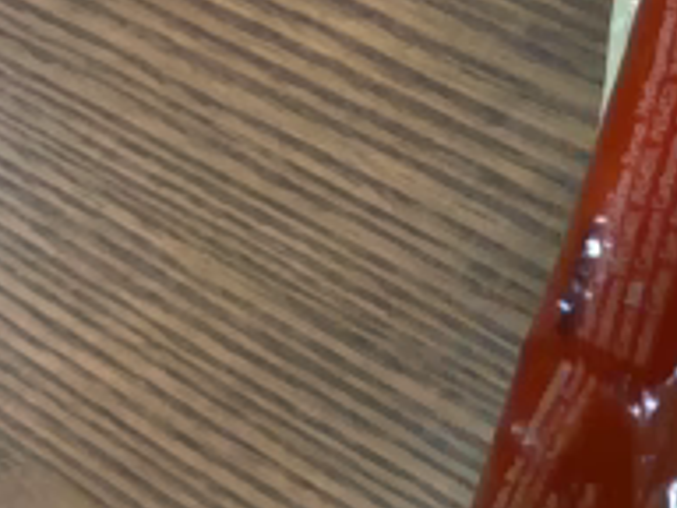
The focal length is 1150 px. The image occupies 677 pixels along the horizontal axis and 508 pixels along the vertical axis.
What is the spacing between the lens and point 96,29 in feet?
0.523

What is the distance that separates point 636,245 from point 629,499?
2.1 centimetres

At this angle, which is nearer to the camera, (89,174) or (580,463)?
(580,463)

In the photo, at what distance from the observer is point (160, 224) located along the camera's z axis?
0.158m

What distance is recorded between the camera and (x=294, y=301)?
0.148 metres

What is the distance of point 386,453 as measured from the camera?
144 mm

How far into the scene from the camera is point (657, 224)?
3.64 inches

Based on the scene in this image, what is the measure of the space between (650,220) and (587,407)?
0.056 ft

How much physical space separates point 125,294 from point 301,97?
0.127 ft

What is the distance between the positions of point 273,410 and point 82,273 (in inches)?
1.35

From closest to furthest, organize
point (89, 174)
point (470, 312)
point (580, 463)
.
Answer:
1. point (580, 463)
2. point (470, 312)
3. point (89, 174)

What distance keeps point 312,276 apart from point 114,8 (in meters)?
0.045

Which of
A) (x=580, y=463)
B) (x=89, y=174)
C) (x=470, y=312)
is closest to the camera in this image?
(x=580, y=463)

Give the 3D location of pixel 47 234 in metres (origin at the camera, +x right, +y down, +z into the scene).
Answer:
(-0.039, -0.003, 0.168)

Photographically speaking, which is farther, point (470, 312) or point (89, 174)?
point (89, 174)

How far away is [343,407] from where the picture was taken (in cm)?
14.6

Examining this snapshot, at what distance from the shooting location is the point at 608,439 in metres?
0.095

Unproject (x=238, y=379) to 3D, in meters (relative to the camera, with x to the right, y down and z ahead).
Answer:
(-0.012, 0.016, 0.154)

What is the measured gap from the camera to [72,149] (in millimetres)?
164

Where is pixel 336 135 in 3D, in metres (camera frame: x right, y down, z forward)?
(0.000, -0.014, 0.142)

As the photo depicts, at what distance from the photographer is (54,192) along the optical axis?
16.6cm

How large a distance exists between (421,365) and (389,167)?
0.024 meters

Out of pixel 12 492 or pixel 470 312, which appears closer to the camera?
pixel 470 312
